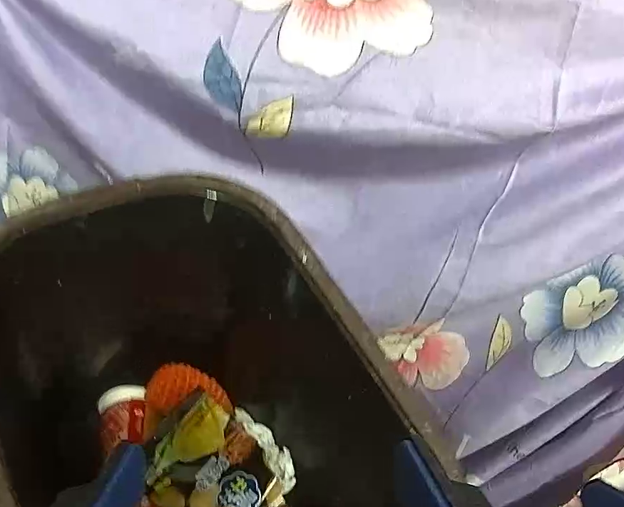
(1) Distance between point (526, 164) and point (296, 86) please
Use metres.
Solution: 0.187 m
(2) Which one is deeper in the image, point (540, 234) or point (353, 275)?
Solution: Point (353, 275)
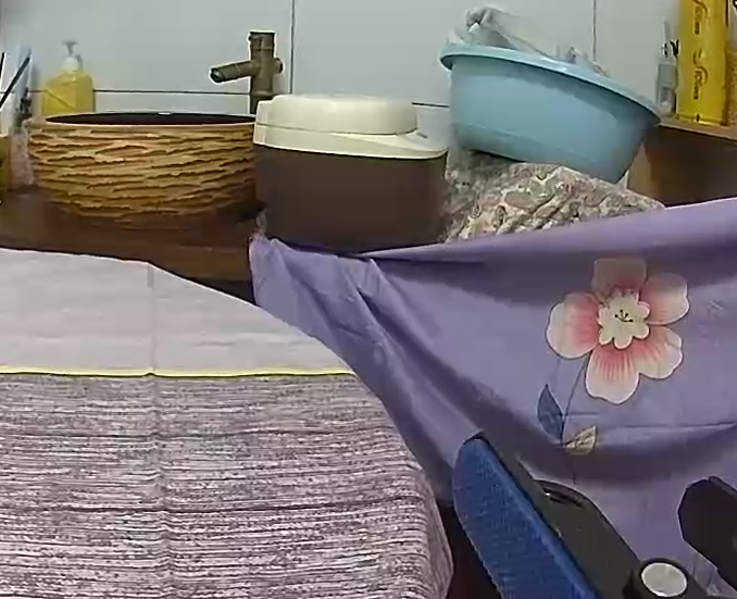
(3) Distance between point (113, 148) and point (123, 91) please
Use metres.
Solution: 0.454 m
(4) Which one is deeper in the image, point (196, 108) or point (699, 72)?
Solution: Point (196, 108)
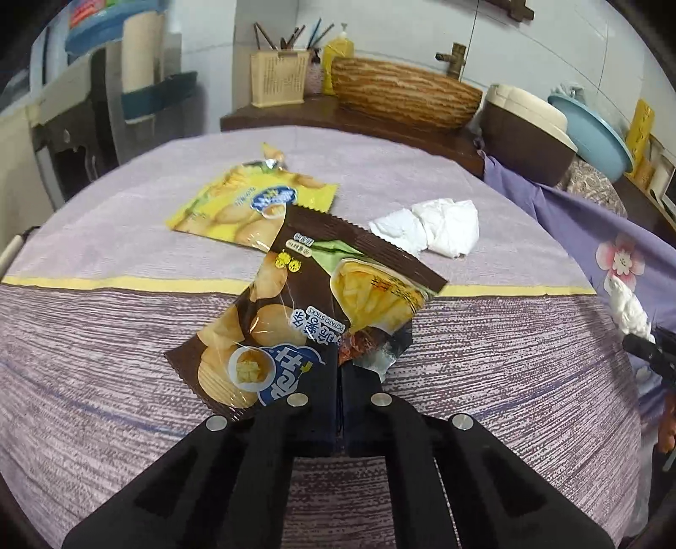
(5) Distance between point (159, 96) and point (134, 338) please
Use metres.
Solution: 0.487 m
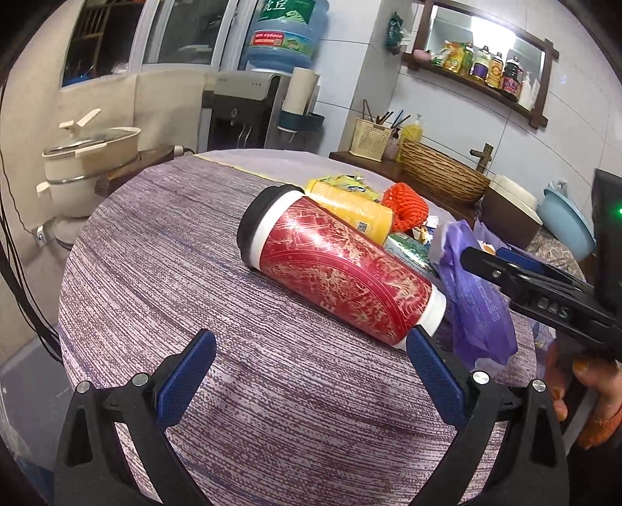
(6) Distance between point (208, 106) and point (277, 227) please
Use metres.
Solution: 0.935 m
